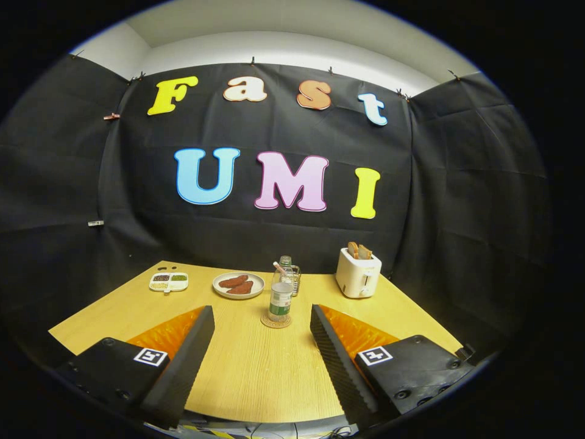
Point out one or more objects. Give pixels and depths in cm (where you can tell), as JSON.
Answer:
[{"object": "worktop", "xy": [249, 378]}, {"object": "toaster", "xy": [358, 272], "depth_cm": 64.6}, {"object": "bottle", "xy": [281, 296], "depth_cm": 47.3}, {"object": "round coaster", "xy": [276, 321], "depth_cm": 48.4}]

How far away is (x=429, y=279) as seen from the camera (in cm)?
92.7

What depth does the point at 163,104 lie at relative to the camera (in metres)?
0.715

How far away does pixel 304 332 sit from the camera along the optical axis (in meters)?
0.443

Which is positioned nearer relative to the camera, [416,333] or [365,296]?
[416,333]

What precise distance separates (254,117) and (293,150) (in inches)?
10.51

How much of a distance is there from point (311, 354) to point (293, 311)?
0.685 feet

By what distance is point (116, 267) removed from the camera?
0.723 m

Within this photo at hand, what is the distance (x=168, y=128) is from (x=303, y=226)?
2.886 feet

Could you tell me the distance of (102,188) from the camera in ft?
2.132

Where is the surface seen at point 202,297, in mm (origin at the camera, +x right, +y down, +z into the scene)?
(-303, 306, 583)

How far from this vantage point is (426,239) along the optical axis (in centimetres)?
97.7

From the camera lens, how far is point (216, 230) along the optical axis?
0.863 meters

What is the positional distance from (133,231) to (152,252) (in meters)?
0.160

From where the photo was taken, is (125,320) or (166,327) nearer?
(166,327)

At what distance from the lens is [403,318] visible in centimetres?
48.7

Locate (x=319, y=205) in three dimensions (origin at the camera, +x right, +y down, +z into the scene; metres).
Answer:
(0.127, -0.078, 0.939)

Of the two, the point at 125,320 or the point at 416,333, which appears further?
the point at 416,333
